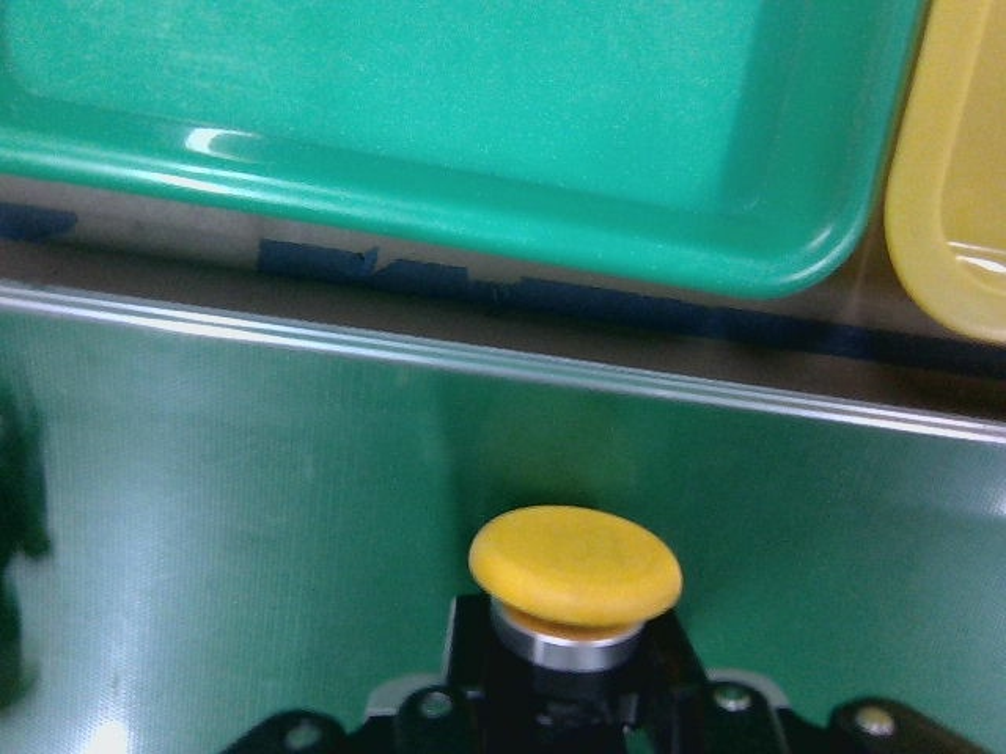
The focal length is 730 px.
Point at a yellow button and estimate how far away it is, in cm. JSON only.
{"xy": [568, 566], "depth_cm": 13.5}
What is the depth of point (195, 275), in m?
0.20
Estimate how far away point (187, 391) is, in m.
0.15
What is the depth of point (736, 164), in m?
0.21
